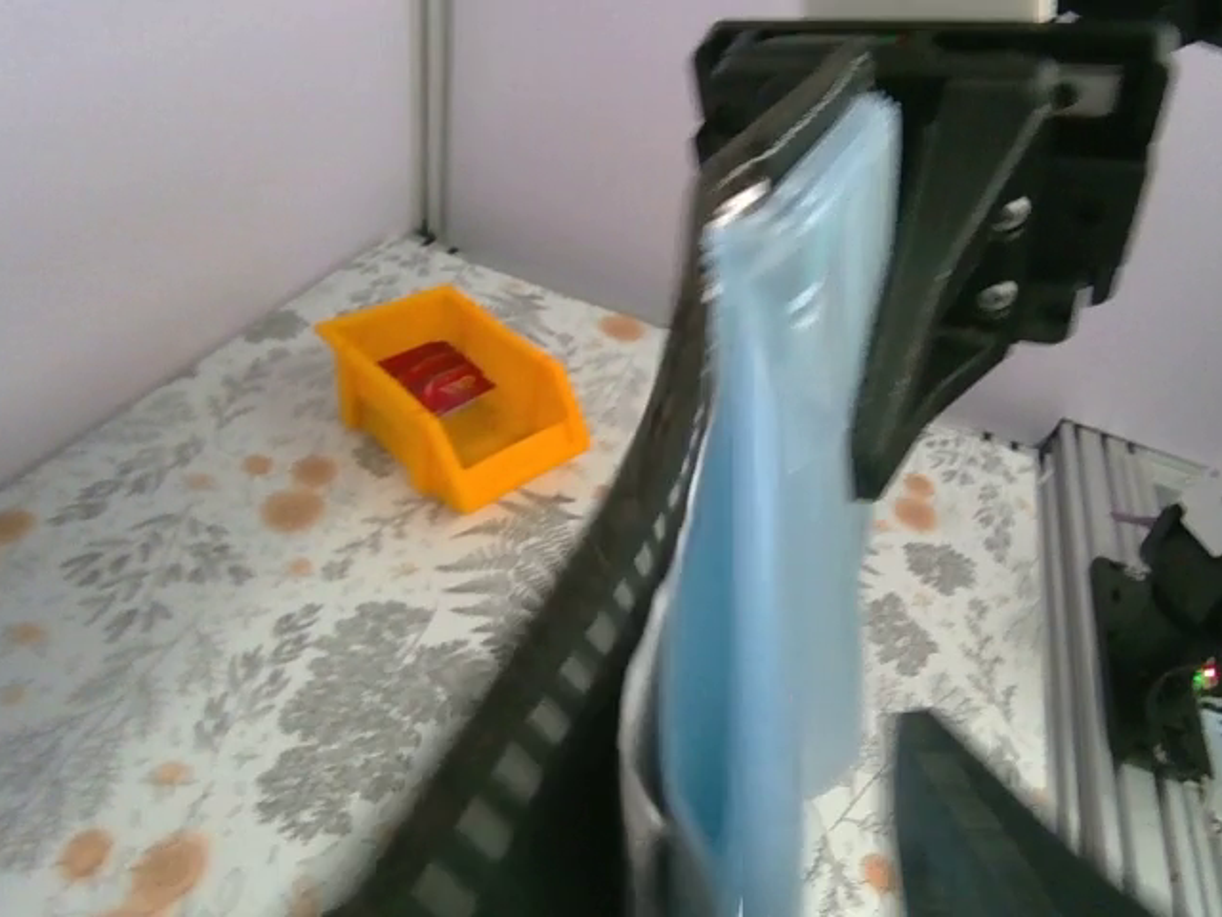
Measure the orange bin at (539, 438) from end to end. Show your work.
True size: about 15.3 cm
Edges: (363, 429), (553, 358)
Size in pixels = sqrt((553 - 363)^2 + (429 - 358)^2) = 203 px
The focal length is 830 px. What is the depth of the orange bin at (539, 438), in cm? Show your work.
Depth = focal length * true size / size in pixels = 830 * 15.3 / 203 = 62.6 cm
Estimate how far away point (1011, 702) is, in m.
0.58
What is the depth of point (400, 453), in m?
0.61
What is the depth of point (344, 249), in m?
0.80
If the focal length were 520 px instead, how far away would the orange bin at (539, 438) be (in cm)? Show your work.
Depth = focal length * true size / size in pixels = 520 * 15.3 / 203 = 39.2 cm
